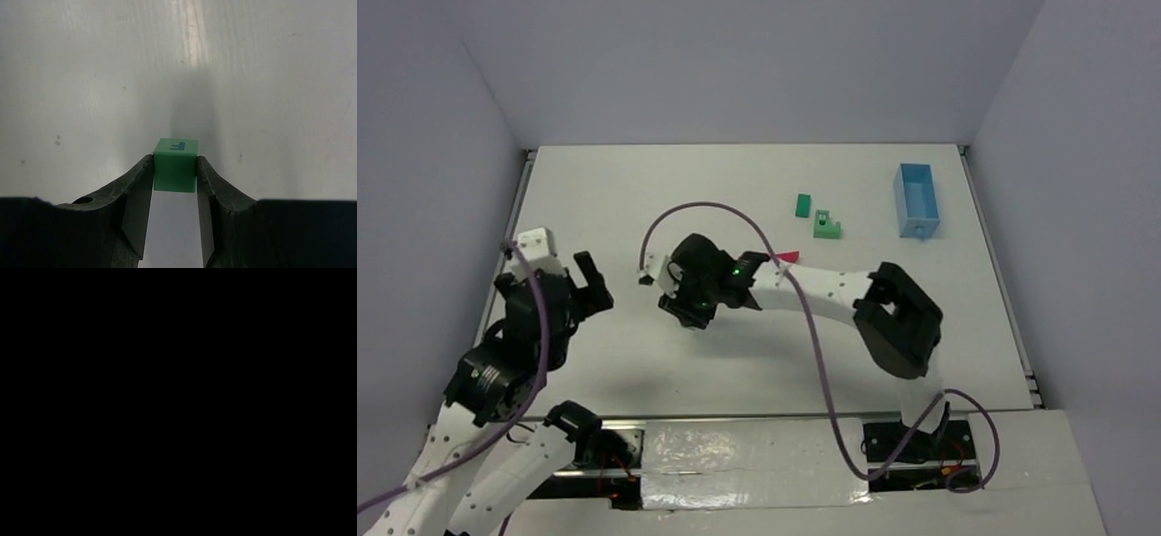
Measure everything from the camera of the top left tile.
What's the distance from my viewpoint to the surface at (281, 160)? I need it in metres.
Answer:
0.191 metres.
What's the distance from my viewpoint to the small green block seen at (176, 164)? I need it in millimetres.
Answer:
145 millimetres.
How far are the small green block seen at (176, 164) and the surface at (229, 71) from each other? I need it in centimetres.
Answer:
8.6 centimetres.
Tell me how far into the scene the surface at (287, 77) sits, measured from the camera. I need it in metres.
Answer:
0.175 metres.
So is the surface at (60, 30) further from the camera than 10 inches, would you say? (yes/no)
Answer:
No.
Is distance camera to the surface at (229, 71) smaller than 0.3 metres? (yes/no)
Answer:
Yes.
